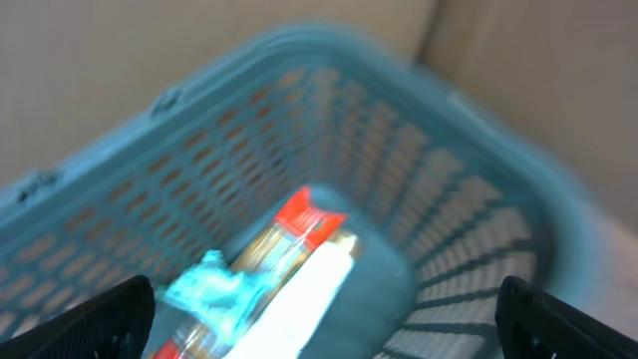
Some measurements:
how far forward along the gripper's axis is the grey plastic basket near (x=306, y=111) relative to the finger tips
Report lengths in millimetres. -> about 293 millimeters
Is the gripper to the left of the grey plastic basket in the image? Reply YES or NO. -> NO
